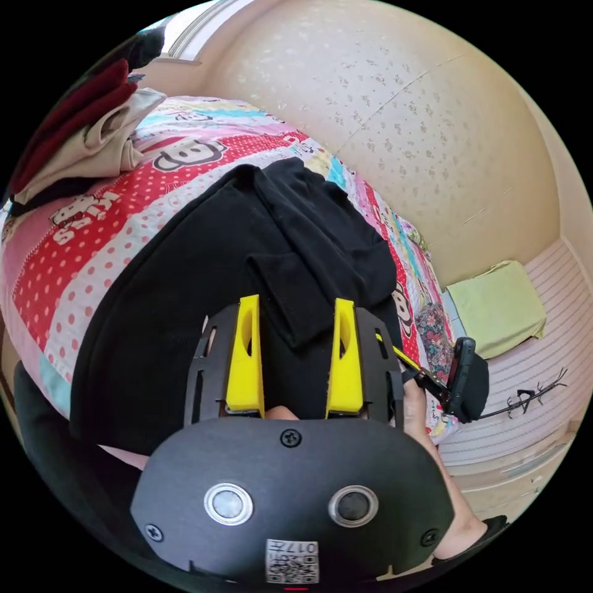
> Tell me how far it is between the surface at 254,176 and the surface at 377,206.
About 100.3 centimeters.
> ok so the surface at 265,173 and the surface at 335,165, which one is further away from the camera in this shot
The surface at 335,165.
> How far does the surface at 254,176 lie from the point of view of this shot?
About 25.0 centimeters.
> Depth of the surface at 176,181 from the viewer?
About 18.5 centimeters.
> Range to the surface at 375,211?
About 86.3 centimeters.
